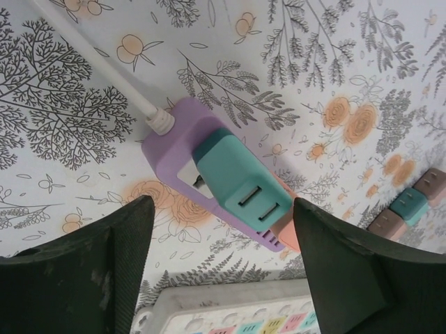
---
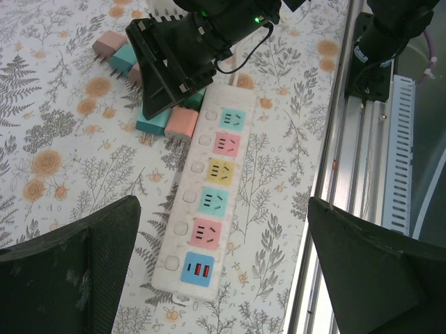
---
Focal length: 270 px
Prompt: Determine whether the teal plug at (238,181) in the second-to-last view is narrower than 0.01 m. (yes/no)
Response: no

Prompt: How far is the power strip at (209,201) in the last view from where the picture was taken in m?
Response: 0.350 m

